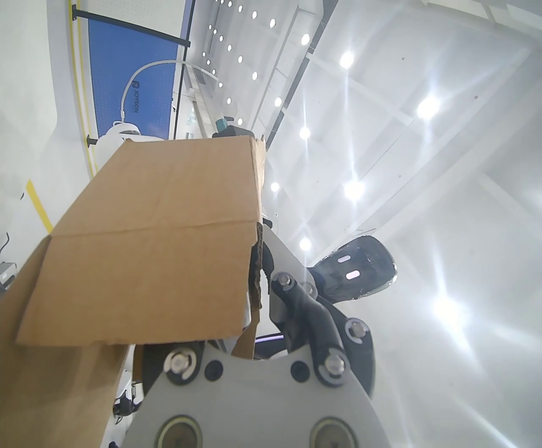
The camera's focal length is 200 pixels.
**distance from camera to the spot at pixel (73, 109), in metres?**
2.12 metres.

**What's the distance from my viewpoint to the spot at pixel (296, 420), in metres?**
0.05 metres.

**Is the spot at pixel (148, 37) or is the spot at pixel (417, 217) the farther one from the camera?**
The spot at pixel (417, 217).

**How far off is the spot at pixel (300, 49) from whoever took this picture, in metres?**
5.00 metres.

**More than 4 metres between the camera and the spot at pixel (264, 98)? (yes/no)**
Yes.

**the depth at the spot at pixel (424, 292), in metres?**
3.72 metres.

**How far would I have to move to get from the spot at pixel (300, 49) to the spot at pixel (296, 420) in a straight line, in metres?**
6.88 metres.

